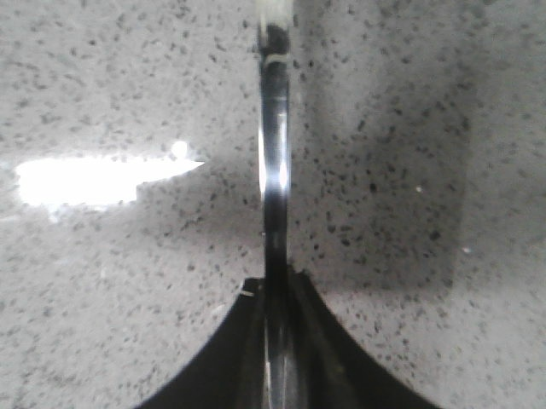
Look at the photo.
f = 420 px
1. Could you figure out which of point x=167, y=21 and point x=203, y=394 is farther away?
Point x=167, y=21.
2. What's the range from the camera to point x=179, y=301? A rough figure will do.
0.15 metres.
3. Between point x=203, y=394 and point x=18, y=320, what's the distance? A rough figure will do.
0.12 metres.
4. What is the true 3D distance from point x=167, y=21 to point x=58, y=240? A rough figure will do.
0.08 metres.
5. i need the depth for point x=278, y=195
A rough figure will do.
0.11 metres.
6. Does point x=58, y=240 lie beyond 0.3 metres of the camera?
Nope.
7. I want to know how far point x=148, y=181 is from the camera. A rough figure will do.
0.14 metres.
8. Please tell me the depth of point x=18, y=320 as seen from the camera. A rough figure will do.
0.15 metres.
